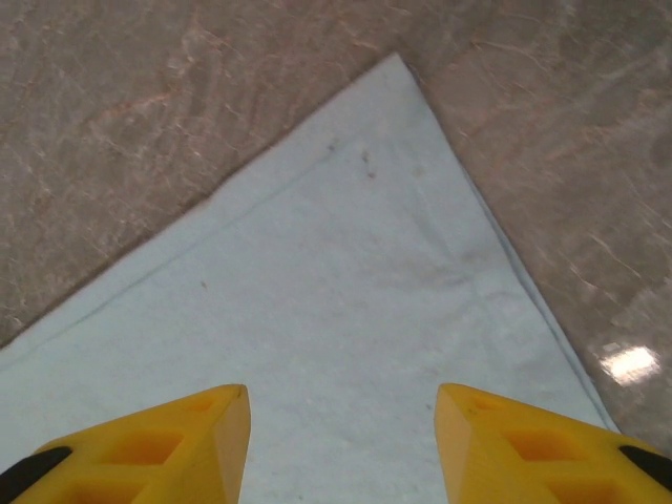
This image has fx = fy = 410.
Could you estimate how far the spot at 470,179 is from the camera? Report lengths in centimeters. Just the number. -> 17.7
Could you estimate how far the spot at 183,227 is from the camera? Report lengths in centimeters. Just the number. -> 20.7
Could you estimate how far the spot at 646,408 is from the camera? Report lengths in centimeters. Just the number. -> 17.8
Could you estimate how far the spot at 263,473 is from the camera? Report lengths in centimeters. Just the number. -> 22.4
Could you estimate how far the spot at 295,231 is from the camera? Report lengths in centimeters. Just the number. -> 19.5
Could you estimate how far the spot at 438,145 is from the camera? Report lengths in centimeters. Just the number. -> 17.6
